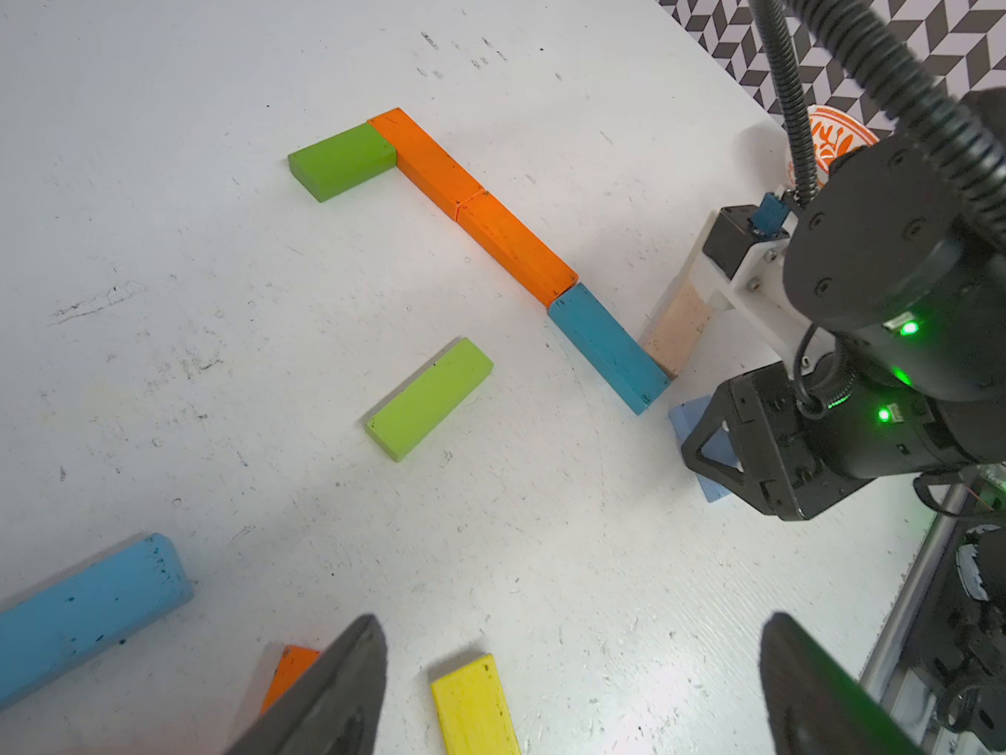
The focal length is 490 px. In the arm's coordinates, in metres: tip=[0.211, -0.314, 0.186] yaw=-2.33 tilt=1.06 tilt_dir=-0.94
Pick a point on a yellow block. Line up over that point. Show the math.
Yellow block: pixel (472, 705)
Where the gripper would land: (443, 657)
Error right in the picture ~ 0.013 m
Error up in the picture ~ -0.017 m
Picture right, in the arm's axes = (cos(yaw), sin(yaw)) = (cos(-2.33), sin(-2.33)) = (-0.688, -0.725)
Picture up, in the arm's axes = (-sin(yaw), cos(yaw)) = (0.725, -0.688)
Move = error right * picture right + error up * picture up = 0.013 * (-0.688, -0.725) + (-0.017) * (0.725, -0.688) = (-0.021, 0.002) m
Goal = tip + move = (0.211, -0.314) + (-0.021, 0.002) = (0.190, -0.312) m
Length of the move = sqrt((-0.021)**2 + 0.002**2) = 0.021 m
Lined up already (within 0.02 m)? 0.021 >= 0.02, so no
